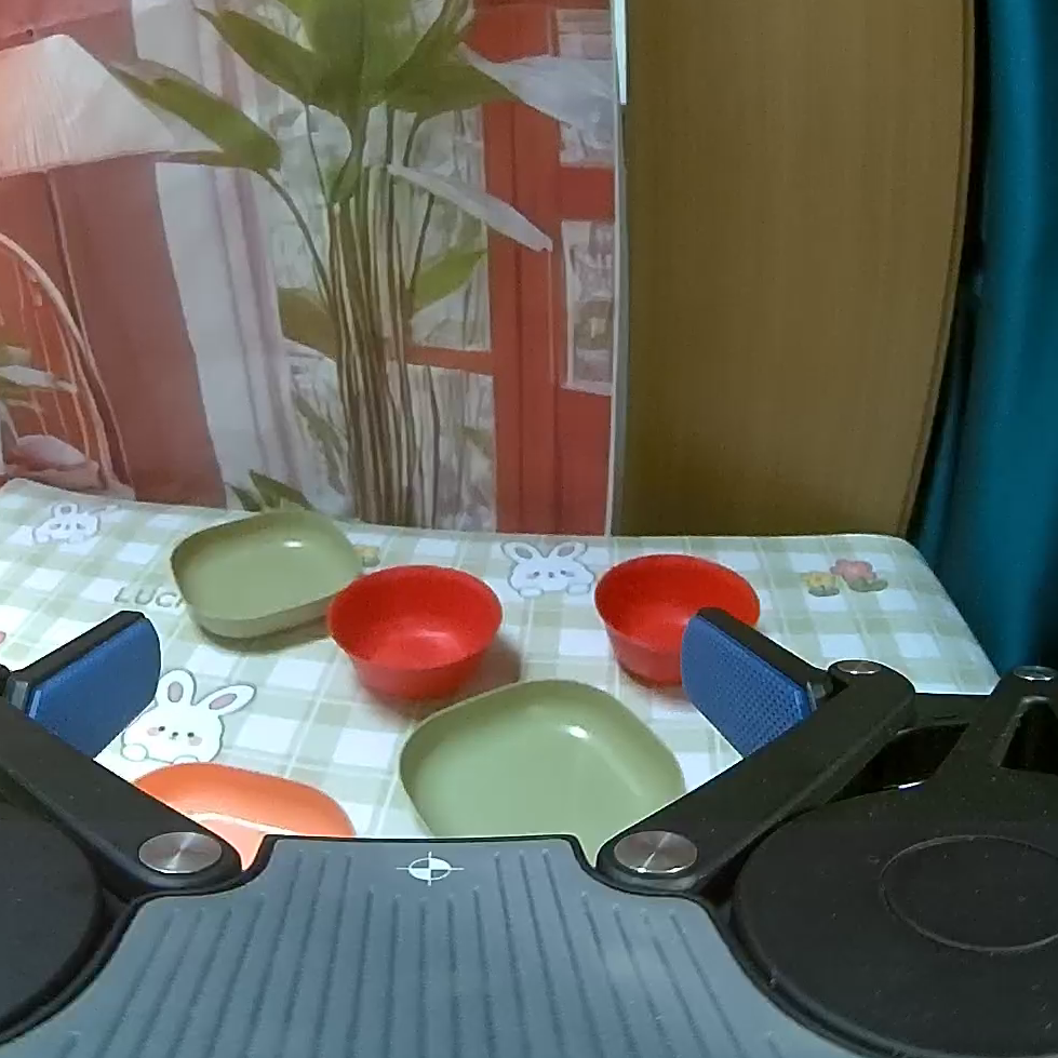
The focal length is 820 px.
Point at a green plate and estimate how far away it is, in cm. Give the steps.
Position in the image: (255, 576)
Edge pixels: (182, 597), (354, 548)
Size in pixels = √((354 − 182)² + (597 − 548)²) = 179 px
True size ≈ 15.0 cm
Distance from the camera = focal length × true size ÷ size in pixels = 820 × 15.0 ÷ 179 = 68.7 cm
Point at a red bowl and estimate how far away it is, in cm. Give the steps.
Position in the image: (412, 629)
Edge pixels: (331, 632), (496, 632)
Size in pixels = 496 − 331 = 165 px
True size ≈ 11.5 cm
Distance from the camera = focal length × true size ÷ size in pixels = 820 × 11.5 ÷ 165 = 57.2 cm
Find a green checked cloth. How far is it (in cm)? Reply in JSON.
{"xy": [39, 561], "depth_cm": 70.6}
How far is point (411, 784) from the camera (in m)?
0.451
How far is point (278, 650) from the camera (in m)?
0.590
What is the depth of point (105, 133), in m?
0.652
